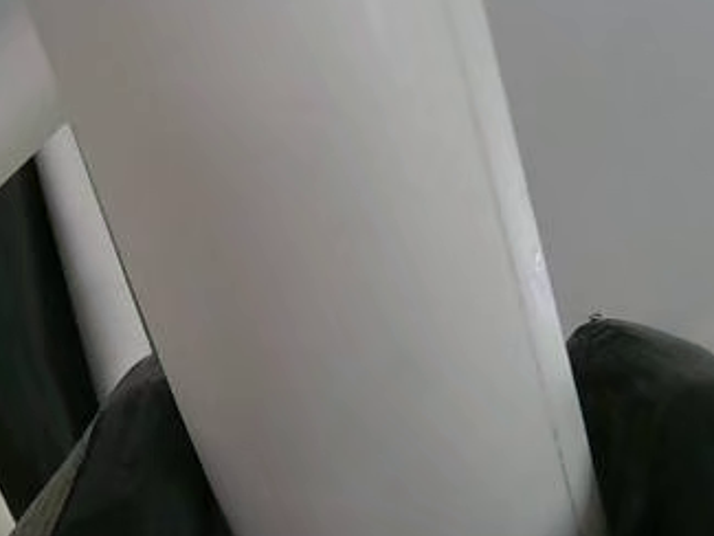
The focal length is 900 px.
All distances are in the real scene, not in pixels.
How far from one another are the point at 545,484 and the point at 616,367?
1.5 cm

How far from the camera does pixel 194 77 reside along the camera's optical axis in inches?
2.43

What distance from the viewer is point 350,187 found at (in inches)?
2.43

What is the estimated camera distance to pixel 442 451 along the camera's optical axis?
64mm

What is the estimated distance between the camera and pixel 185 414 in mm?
71

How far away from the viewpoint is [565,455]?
0.07 metres

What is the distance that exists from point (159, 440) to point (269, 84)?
29 millimetres

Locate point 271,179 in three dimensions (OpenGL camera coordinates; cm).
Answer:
(-0.6, 0.6, -6.2)

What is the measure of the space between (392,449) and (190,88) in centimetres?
2.9

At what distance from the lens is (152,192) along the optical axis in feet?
0.21

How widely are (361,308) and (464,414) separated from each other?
0.01m

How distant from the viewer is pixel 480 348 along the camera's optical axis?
0.07 m

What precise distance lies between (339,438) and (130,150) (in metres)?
0.03

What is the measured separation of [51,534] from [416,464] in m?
0.03

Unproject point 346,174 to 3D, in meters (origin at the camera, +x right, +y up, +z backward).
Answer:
(-0.001, 0.006, -0.062)

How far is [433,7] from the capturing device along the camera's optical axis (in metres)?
0.06

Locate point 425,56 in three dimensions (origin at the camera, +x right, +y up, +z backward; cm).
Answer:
(0.5, 1.5, -6.4)

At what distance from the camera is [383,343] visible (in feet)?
0.21
